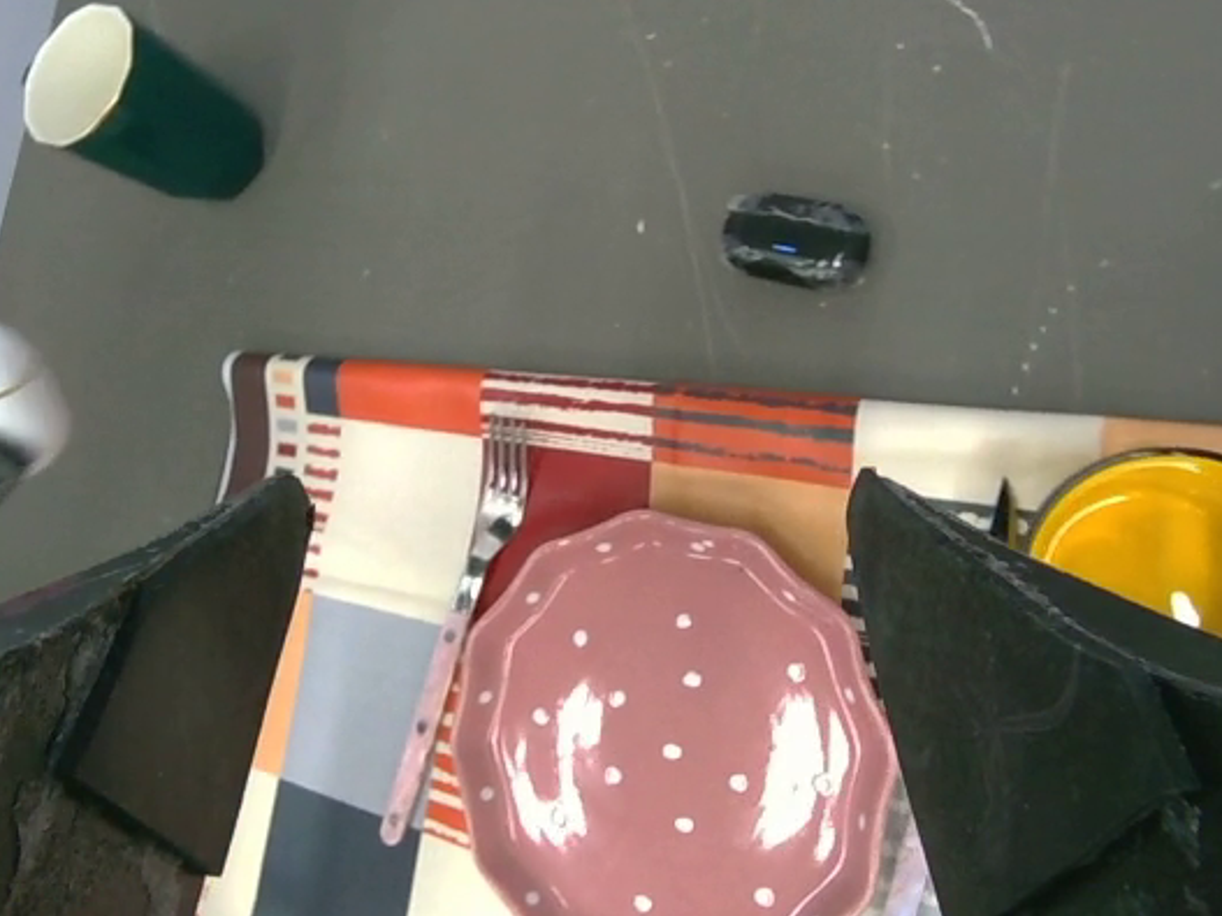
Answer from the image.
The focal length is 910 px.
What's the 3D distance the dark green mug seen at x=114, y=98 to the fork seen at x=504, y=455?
27.8 cm
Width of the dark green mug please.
7.4 cm
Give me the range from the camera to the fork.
45.5 cm
